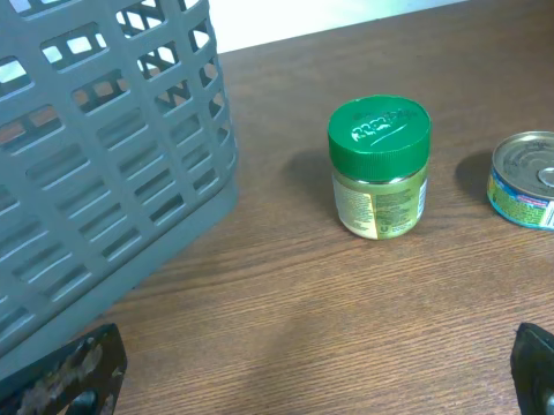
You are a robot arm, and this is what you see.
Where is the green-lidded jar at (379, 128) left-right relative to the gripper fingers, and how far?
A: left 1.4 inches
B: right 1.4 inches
B: right 1.4 inches
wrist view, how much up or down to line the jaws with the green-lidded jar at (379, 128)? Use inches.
up 0.7 inches
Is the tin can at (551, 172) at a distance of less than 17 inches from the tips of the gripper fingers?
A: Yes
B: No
A: Yes
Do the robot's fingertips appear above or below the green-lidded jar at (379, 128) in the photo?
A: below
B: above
A: below
